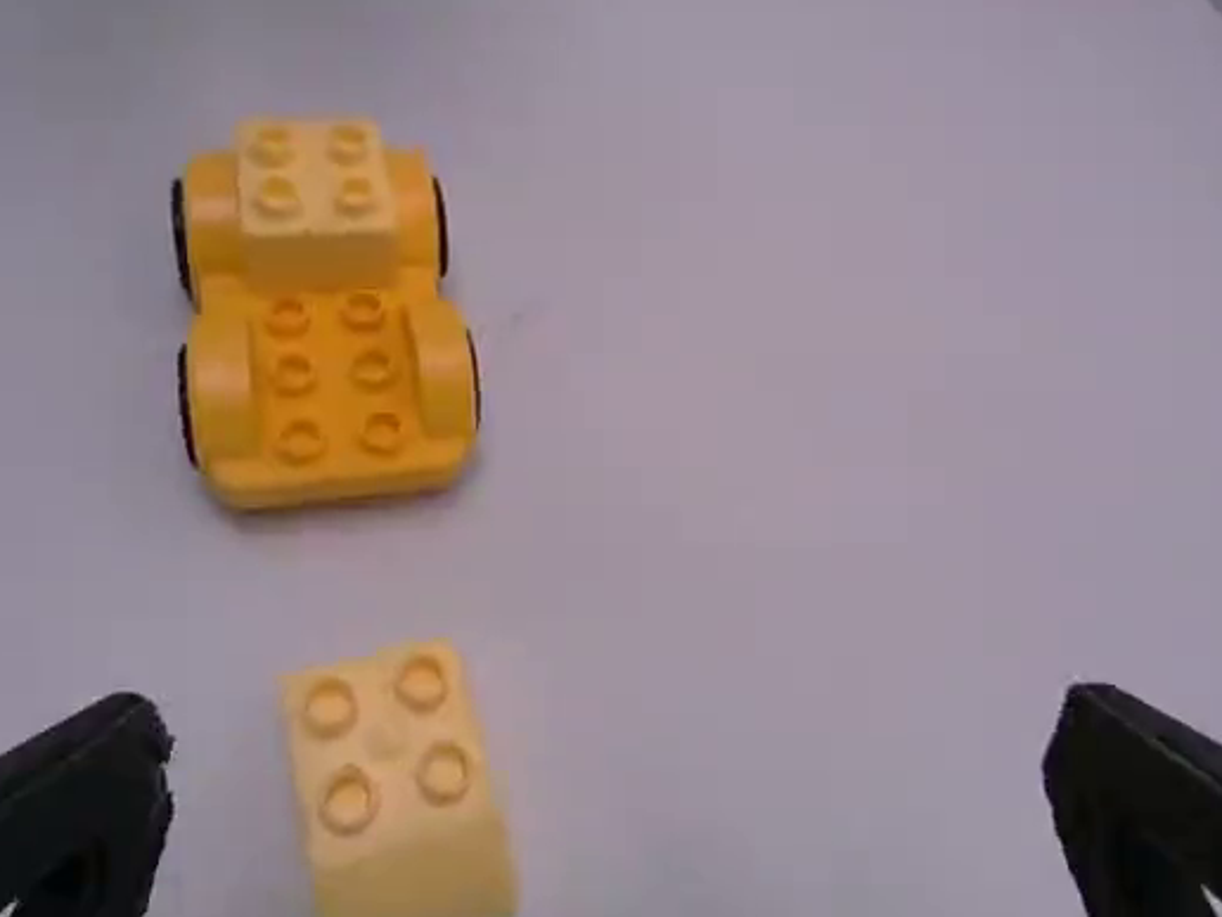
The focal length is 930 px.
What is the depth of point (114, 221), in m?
0.234
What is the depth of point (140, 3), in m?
0.281
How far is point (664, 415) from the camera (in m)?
0.236
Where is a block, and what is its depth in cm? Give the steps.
Pixel: (406, 839)
Opposite edges: (301, 819), (493, 786)
Size in the image = √((493 − 301)² + (819 − 786)²) = 195 px
True size ≈ 3.1 cm
Distance from the camera = focal length × true size / size in the image = 930 × 3.1 / 195 = 14.8 cm
